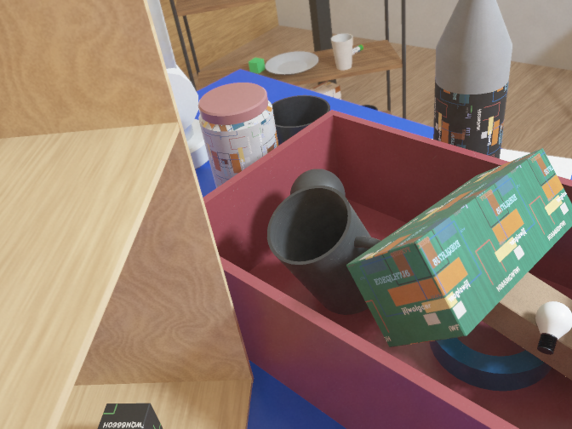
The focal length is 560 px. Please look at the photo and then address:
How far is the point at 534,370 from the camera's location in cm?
46.2

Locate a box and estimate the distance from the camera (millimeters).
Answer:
(571, 347), 430 millimeters

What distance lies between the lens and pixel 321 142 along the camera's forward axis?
65.0cm

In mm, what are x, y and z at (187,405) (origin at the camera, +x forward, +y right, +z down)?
(503, -88, 171)

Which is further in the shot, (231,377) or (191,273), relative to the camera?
(231,377)

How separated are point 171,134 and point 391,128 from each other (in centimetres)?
32.6

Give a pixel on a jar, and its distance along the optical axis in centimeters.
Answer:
(236, 128), 63.8 centimeters

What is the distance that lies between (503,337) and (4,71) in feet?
1.493

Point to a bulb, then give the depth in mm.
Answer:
(552, 324), 416 mm

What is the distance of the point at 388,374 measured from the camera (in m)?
0.375

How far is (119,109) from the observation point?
0.349 m

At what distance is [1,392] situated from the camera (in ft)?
0.668

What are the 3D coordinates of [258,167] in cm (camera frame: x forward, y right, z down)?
(58.4, -2.9, -4.9)

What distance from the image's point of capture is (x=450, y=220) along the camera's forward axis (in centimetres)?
38.5

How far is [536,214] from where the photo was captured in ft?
1.474

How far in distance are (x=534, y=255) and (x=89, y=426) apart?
0.402 meters

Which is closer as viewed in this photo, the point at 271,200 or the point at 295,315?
the point at 295,315

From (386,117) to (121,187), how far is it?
630 millimetres

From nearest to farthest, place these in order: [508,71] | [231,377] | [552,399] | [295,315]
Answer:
[295,315] < [552,399] < [231,377] < [508,71]

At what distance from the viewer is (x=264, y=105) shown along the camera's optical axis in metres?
0.649
